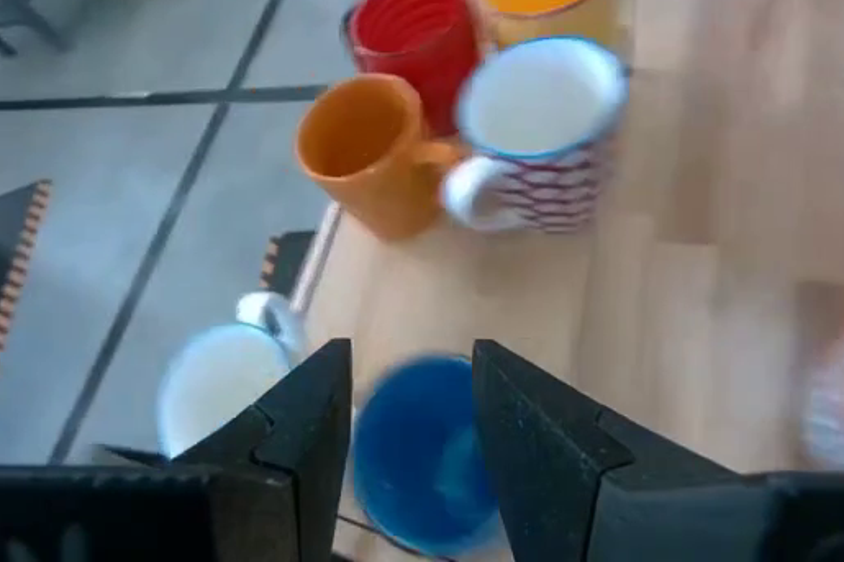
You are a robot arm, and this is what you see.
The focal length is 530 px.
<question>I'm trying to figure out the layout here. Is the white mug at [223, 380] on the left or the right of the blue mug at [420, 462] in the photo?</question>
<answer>left</answer>
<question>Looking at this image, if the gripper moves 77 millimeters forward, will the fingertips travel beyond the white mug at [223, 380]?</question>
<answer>no</answer>
